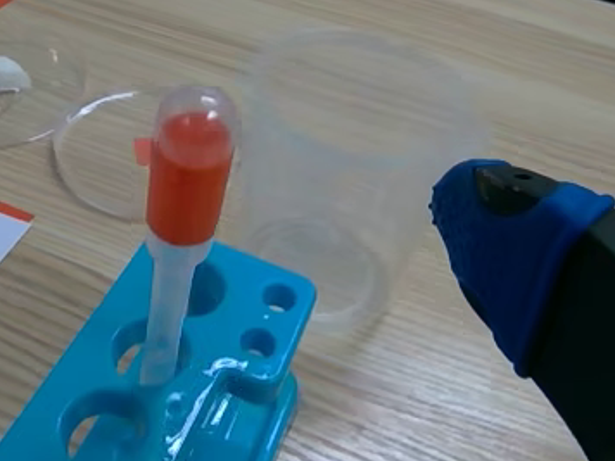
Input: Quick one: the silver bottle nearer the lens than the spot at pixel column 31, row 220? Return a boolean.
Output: I can't answer that: there isn't a silver bottle in the photo.
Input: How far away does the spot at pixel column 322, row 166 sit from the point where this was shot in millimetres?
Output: 205 mm.
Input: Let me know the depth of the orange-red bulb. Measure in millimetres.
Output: 99 mm.
